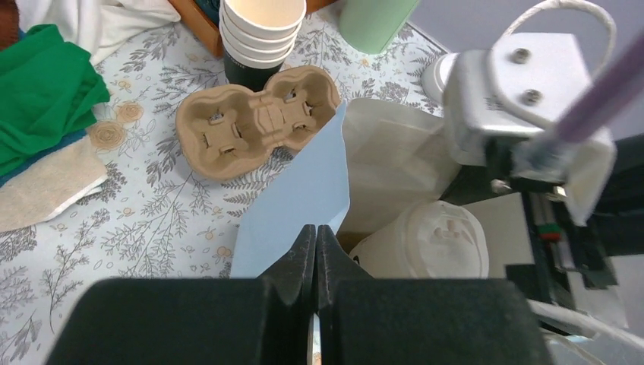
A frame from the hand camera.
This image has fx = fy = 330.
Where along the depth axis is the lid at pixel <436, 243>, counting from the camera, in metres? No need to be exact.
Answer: Approximately 0.25 meters.
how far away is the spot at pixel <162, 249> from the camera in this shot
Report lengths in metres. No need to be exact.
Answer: Approximately 0.38 meters.
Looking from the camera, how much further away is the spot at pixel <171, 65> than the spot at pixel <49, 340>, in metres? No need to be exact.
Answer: Approximately 0.13 meters.
